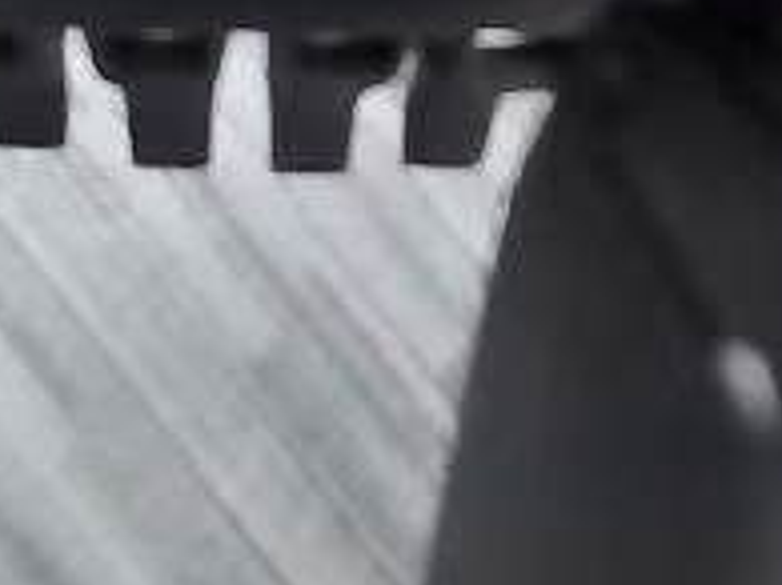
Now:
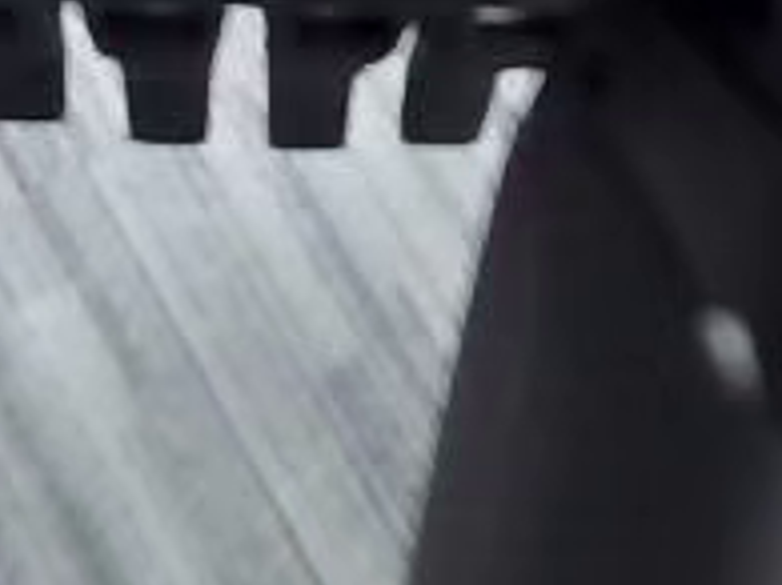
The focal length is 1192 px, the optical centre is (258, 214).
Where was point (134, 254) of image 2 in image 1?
[48, 285]
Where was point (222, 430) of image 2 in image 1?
[159, 441]
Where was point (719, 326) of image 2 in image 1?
on the gripper
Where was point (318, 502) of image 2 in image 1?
[260, 492]
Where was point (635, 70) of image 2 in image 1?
on the gripper
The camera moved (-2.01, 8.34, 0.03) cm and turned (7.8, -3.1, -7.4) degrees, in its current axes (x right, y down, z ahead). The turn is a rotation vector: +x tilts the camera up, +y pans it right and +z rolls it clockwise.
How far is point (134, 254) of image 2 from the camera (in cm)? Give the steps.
In image 1: (48, 285)
Lens distortion: small
Without the rotation = (48, 285) rotated by (-7.8, 3.1, 7.4) degrees = (93, 425)
Shift in y = 425 - 254 = 171 px
Pixels from centre = 425 - 214 = 211 px
Depth = (focal length * move down - pixels from centre * move ahead) / shift = (1192 * 8.34 - 211 * 0.03) / 171 = (9941.28 - 6.33) / 171 = 9934.95 / 171 = 58.1 cm
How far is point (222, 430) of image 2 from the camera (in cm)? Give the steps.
In image 1: (159, 441)
Lens distortion: small
Without the rotation = (159, 441) rotated by (-7.8, 3.1, 7.4) degrees = (181, 602)
Shift in y = 602 - 430 = 172 px
Pixels from centre = 602 - 214 = 388 px
Depth = (focal length * move down - pixels from centre * move ahead) / shift = (1192 * 8.34 - 388 * 0.03) / 172 = (9941.28 - 11.64) / 172 = 9929.64 / 172 = 57.7 cm
